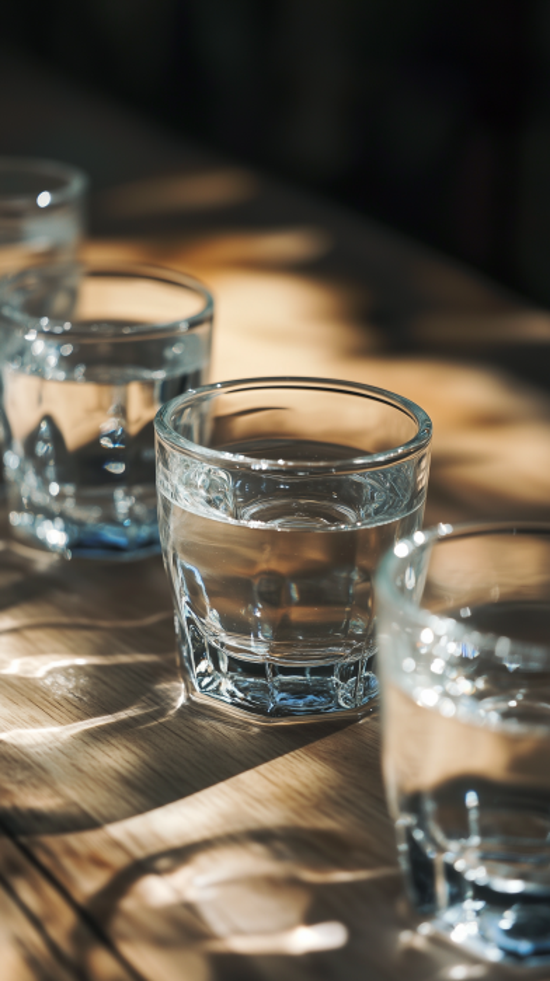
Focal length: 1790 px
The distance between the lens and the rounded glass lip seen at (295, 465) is 0.518 meters.
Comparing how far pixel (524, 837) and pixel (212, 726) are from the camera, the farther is pixel (212, 726).
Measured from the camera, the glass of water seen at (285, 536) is 0.531 meters away.
